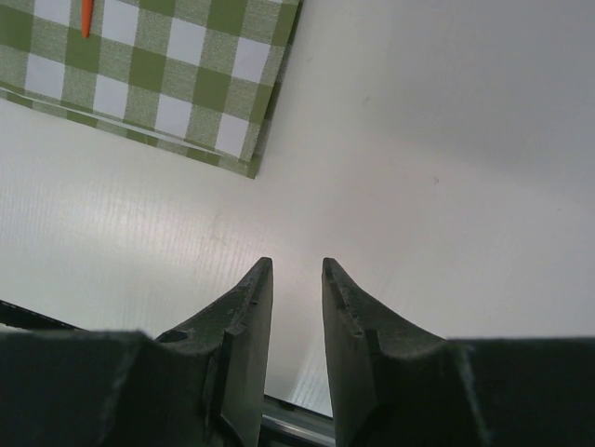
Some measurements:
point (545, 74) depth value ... 22.5 centimeters.
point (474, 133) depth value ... 23.9 centimeters.
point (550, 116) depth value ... 23.1 centimeters.
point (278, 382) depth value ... 30.8 centimeters.
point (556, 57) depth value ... 22.2 centimeters.
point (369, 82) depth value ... 23.8 centimeters.
